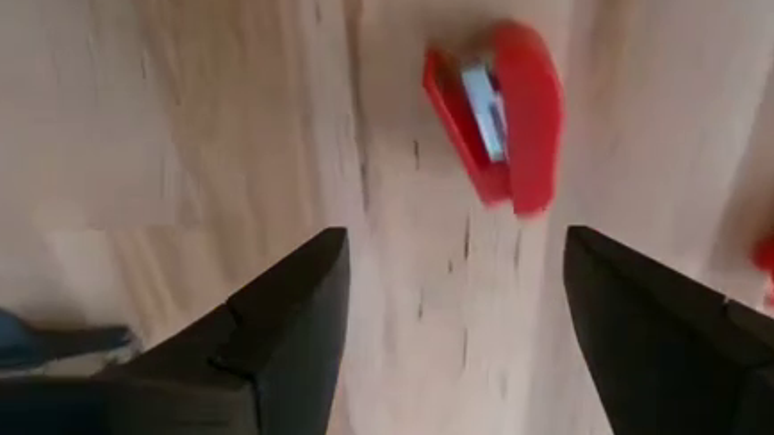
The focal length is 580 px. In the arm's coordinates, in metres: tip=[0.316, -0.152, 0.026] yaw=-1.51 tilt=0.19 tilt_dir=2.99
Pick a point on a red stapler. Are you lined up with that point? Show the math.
Red stapler: pixel (498, 113)
Spot straight below the gripper: (460, 184)
Gap right in the picture ≈ 0.007 m
Gap up in the picture ≈ 0.018 m
Picture right, in the arm's axes = (cos(yaw), sin(yaw)) = (cos(-1.51), sin(-1.51)) = (0.061, -0.998)
Picture up, in the arm's axes = (-sin(yaw), cos(yaw)) = (0.998, 0.061)
Move = gap right * picture right + gap up * picture up = 0.007 * (0.061, -0.998) + 0.018 * (0.998, 0.061) = (0.018, -0.006) m
Target = tip + move = (0.316, -0.152) + (0.018, -0.006) = (0.334, -0.158) m
Length of the move = sqrt(0.018^2 + (-0.006)^2) = 0.019 m
Lined up (within 0.02 m)? 0.019 < 0.02, so yes
